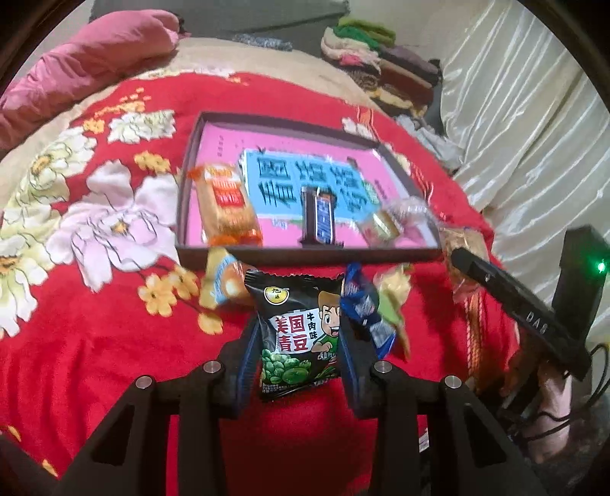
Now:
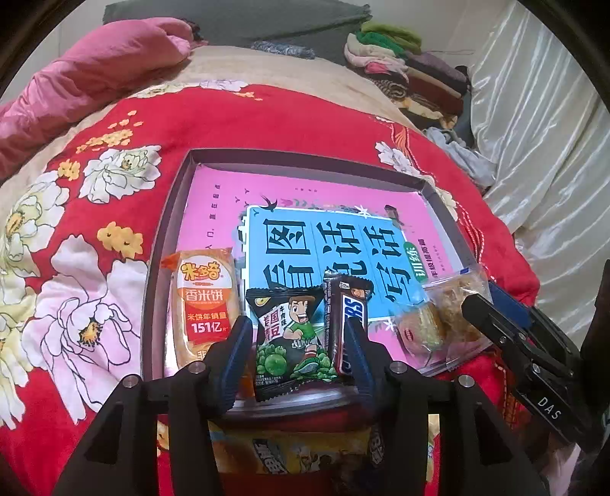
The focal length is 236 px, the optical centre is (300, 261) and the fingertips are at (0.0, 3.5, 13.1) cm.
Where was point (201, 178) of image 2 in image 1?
[209, 131]
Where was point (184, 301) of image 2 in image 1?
[212, 185]
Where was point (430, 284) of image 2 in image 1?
[383, 206]
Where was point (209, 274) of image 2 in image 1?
[225, 174]
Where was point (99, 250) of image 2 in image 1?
[133, 170]
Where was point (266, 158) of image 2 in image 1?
[258, 121]
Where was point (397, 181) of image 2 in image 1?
[358, 143]
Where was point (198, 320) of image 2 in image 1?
[222, 195]
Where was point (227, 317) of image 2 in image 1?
[241, 195]
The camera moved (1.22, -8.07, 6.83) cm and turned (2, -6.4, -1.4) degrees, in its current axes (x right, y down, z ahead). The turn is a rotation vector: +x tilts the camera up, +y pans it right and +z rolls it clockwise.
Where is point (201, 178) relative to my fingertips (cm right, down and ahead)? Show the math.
In image 1: (209, 131)
Lens distortion: too large to triangulate
Estimated depth ≈ 20.8 cm
Right of the camera ≈ -9.8 cm
Down from the camera ≈ -8.1 cm
From the fingertips = (right, down, depth) − fingertips = (-9.8, -8.1, 20.8) − (0.0, 3.5, 13.1) = (-9.8, -11.6, 7.7) cm
Between the fingers? no
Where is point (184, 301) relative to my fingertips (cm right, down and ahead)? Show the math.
In image 1: (212, 185)
Lens distortion: too large to triangulate
Estimated depth ≈ 12.1 cm
Right of the camera ≈ -6.6 cm
Down from the camera ≈ 2.3 cm
From the fingertips = (right, down, depth) − fingertips = (-6.6, 2.3, 12.1) − (0.0, 3.5, 13.1) = (-6.6, -1.2, -1.0) cm
Between the fingers? no
